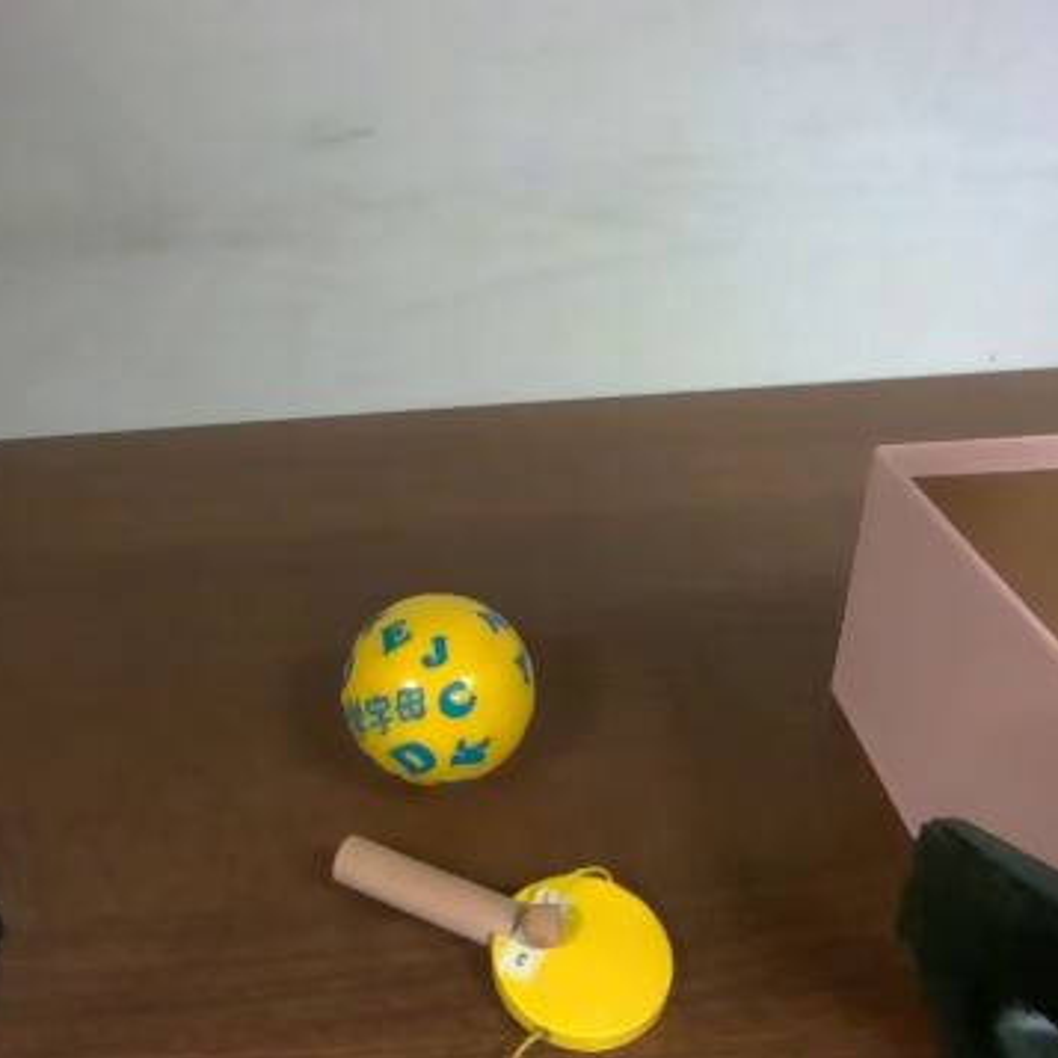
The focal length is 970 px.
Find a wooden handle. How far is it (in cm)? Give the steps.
Location: (377, 872)
Edge pixels: (336, 854), (519, 931)
Apparent size = √((519 - 336)² + (931 - 854)²) = 199 px
Physical size ≈ 6.0 cm
Distance from the camera = focal length · physical size / apparent size = 970 · 6.0 / 199 = 29.2 cm
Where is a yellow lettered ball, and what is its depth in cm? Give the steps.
Location: (437, 677)
Edge pixels: (342, 689), (531, 689)
Apparent size = 531 - 342 = 189 px
Physical size ≈ 6.5 cm
Distance from the camera = focal length · physical size / apparent size = 970 · 6.5 / 189 = 33.4 cm
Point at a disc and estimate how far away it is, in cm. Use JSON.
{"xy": [588, 988], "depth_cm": 25.6}
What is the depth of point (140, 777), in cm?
34.8
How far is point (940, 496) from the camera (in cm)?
32.0
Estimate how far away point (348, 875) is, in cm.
28.9
